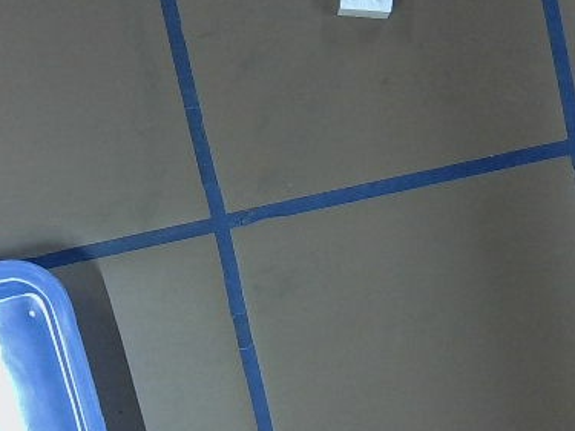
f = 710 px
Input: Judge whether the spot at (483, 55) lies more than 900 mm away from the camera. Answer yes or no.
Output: no
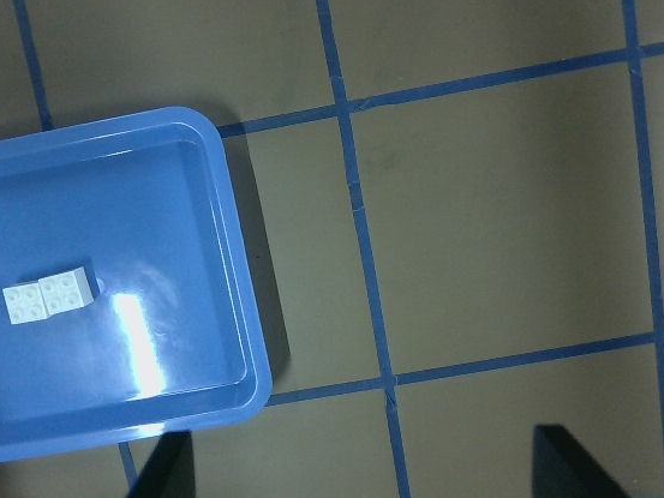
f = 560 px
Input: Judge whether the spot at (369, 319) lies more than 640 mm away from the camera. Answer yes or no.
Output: no
